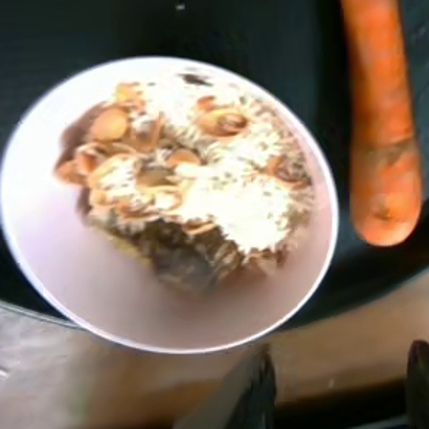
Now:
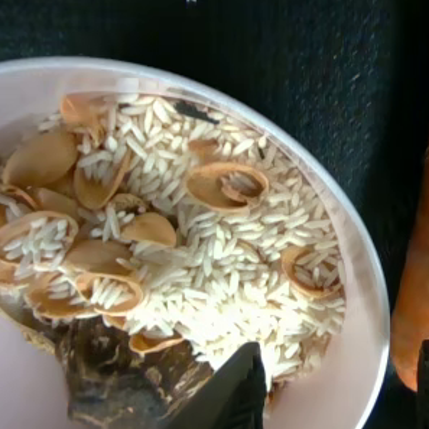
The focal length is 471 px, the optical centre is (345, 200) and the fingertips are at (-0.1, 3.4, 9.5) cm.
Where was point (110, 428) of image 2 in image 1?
[181, 281]
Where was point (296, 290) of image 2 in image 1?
[280, 183]
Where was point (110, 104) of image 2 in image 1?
[143, 84]
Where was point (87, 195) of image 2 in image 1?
[140, 143]
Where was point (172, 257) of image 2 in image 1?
[199, 172]
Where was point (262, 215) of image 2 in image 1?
[250, 139]
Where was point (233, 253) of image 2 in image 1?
[236, 165]
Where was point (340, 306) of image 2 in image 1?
[309, 191]
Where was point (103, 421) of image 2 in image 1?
[177, 277]
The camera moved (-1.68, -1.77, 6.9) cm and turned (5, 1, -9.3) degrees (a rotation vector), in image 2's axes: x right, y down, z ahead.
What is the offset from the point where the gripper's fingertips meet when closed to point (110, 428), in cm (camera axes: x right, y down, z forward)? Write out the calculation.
Match in image 1: (181, 281)
Lens distortion: small
Corrected for the turn = (181, 281) rotated by (-5, -1, 9.3) degrees = (154, 295)
Disparity in y = 295 - 428 = -133 px
Pixels from centre = 295 - 200 = 95 px
Depth = (focal length * move down - pixels from centre * move ahead) / disparity = (471 * (-1.77) - 95 * 6.9) / (-133) = (-833.67 - 655.5) / (-133) = -1489.17 / (-133) = 11.2 cm
Right of the camera = (x - centre x) * depth / focal length = (110 - 345) * 11.2 / 471 = -5.6 cm
Down from the camera = (y - centre y) * depth / focal length = (428 - 200) * 11.2 / 471 = 5.4 cm
Offset = (right, down, depth) - fingertips = (-5.6, 5.4, 11.2) - (-0.1, 3.4, 9.5) = (-5.5, 2.0, 1.7) cm
Would the fingertips close on that exact spot? no
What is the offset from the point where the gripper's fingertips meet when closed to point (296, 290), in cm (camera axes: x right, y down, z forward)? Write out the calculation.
Match in image 1: (280, 183)
Lens distortion: small
Corrected for the turn = (280, 183) rotated by (-5, -1, 9.3) degrees = (272, 213)
Disparity in y = 213 - 290 = -77 px
Pixels from centre = 213 - 200 = 13 px
Depth = (focal length * move down - pixels from centre * move ahead) / disparity = (471 * (-1.77) - 13 * 6.9) / (-77) = (-833.67 - 89.7) / (-77) = -923.37 / (-77) = 12.0 cm
Right of the camera = (x - centre x) * depth / focal length = (296 - 345) * 12.0 / 471 = -1.2 cm
Down from the camera = (y - centre y) * depth / focal length = (290 - 200) * 12.0 / 471 = 2.3 cm
Offset = (right, down, depth) - fingertips = (-1.2, 2.3, 12.0) - (-0.1, 3.4, 9.5) = (-1.1, -1.1, 2.5) cm
Would the fingertips close on that exact spot? no
